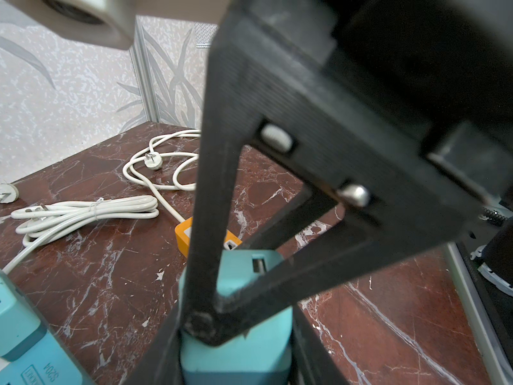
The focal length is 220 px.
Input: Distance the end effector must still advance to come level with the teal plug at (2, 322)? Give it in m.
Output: Still 0.033 m.
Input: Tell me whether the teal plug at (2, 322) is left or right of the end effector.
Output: Hmm, left.
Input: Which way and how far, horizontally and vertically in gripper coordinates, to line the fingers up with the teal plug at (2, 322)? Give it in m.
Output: Move the gripper 0.166 m left and 0.057 m down.
